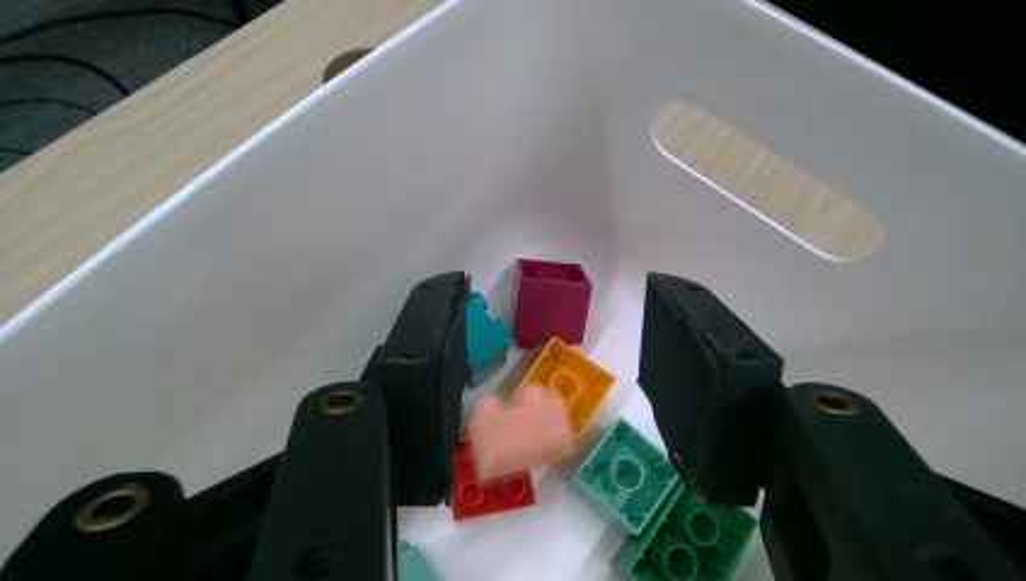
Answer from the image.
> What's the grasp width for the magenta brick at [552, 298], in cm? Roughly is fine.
3 centimeters
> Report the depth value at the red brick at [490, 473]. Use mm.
162 millimeters
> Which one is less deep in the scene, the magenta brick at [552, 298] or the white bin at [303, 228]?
the white bin
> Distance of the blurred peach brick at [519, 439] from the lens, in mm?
162 millimeters
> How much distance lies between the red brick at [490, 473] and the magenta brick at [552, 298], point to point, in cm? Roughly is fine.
9 centimeters
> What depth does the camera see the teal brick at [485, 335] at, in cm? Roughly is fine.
21 centimeters
